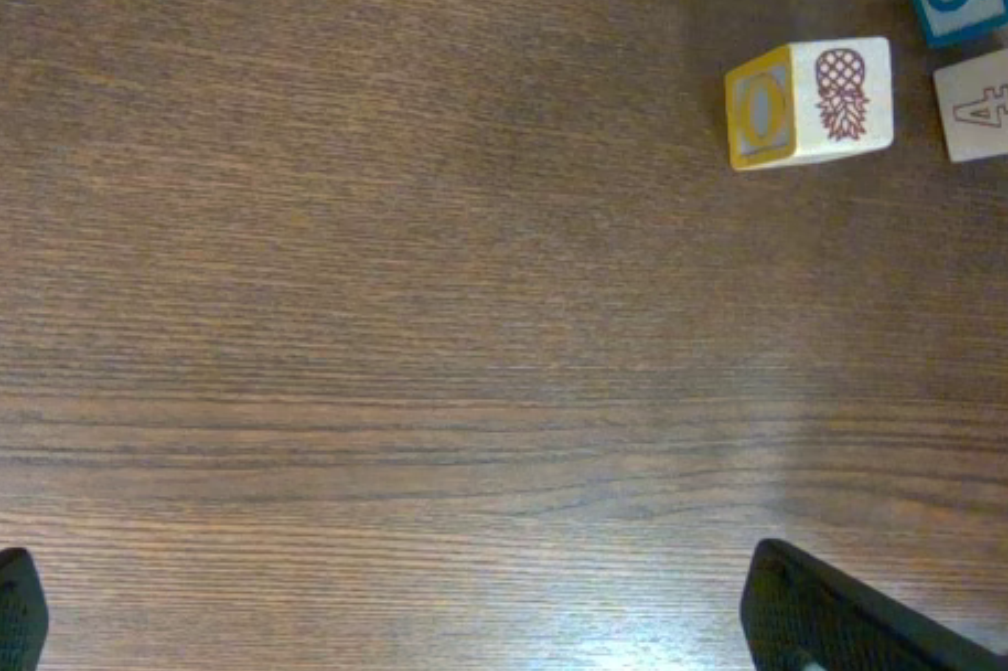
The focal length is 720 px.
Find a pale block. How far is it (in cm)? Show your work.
Pixel: (810, 91)
Edges: (804, 42), (815, 163)
Size in pixels = sqrt((815 - 804)**2 + (163 - 42)**2) = 121 px
True size ~ 3.2 cm
Distance from the camera = focal length * true size / size in pixels = 720 * 3.2 / 121 = 19.0 cm
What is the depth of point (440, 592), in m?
0.218
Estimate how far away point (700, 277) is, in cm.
22.3
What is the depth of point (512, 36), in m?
0.209
